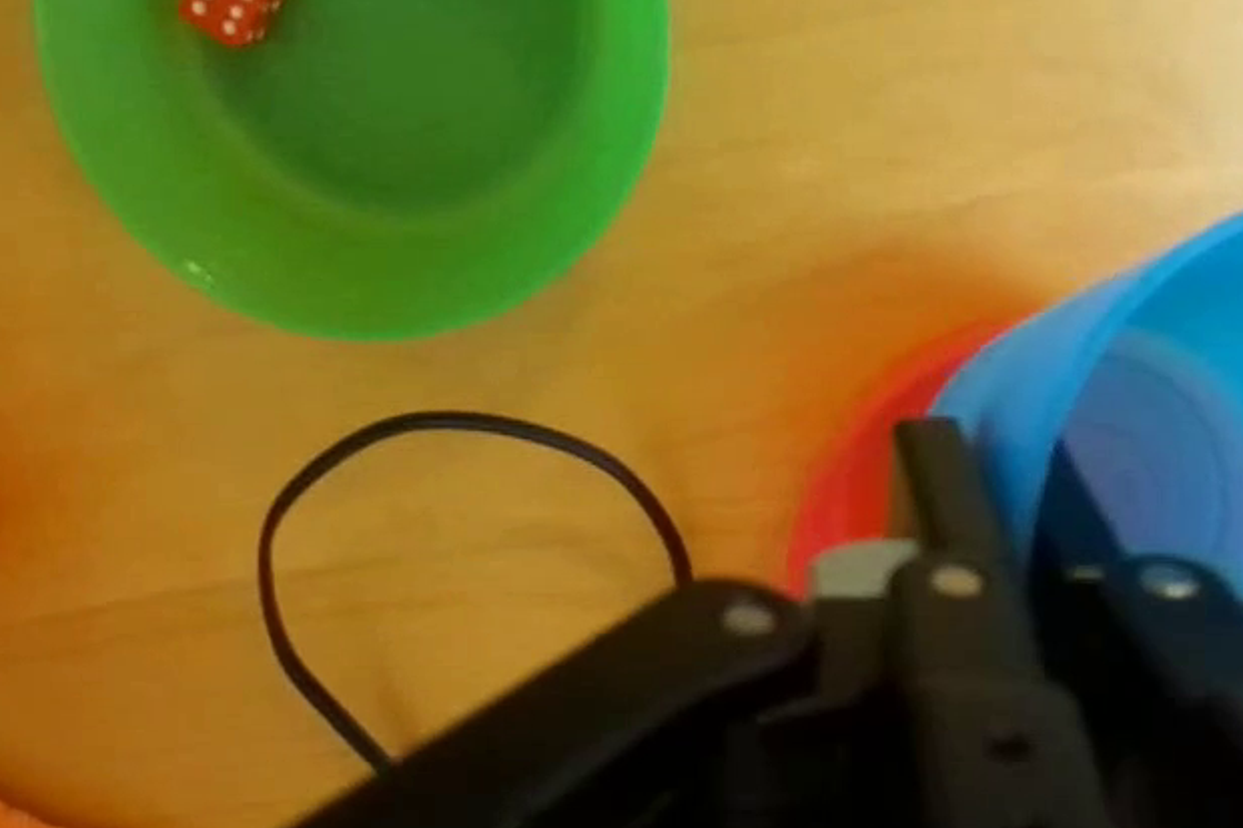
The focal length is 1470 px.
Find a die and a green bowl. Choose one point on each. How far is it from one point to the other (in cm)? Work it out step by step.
Die: pixel (231, 3), depth ≈ 30.4 cm
Green bowl: pixel (389, 275), depth ≈ 31.6 cm
Difference in the image plane ≈ 6.3 cm
Depth difference = 31.6 - 30.4 = 1.2 cm
Straight-line distance = sqrt(difference in the image plane^2 + depth difference^2) = sqrt(6.3^2 + 1.2^2) = 6.4 cm
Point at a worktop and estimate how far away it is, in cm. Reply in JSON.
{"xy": [935, 21], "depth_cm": 32.4}
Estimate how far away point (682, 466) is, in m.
0.359
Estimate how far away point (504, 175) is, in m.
0.331
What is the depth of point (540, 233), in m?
0.310
